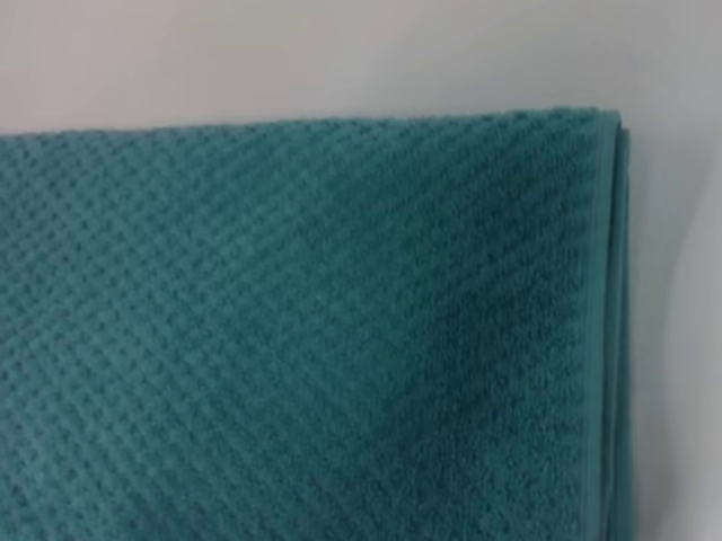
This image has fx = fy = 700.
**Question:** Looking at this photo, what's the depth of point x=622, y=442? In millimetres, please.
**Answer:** Approx. 231 mm.

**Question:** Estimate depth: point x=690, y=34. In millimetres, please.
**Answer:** Approx. 247 mm.

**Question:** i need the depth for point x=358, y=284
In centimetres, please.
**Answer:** Approx. 24.3 cm.

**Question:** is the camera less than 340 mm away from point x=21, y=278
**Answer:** Yes.

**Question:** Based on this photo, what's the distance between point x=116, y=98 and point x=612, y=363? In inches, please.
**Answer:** Approx. 8.0 in.

